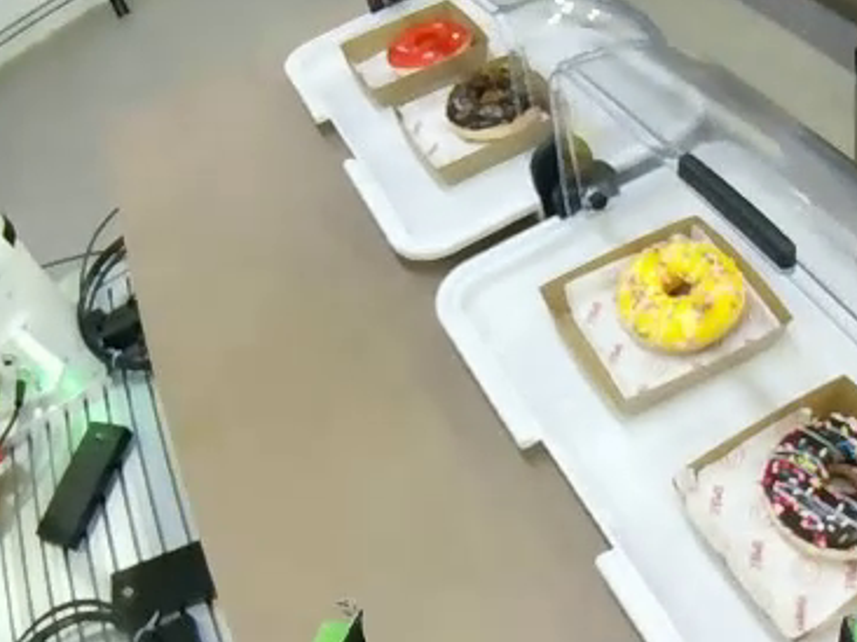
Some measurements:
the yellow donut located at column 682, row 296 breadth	9 cm
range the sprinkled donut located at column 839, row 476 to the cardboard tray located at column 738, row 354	12 cm
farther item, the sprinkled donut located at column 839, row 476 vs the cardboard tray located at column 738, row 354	the cardboard tray
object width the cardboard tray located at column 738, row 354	15 cm
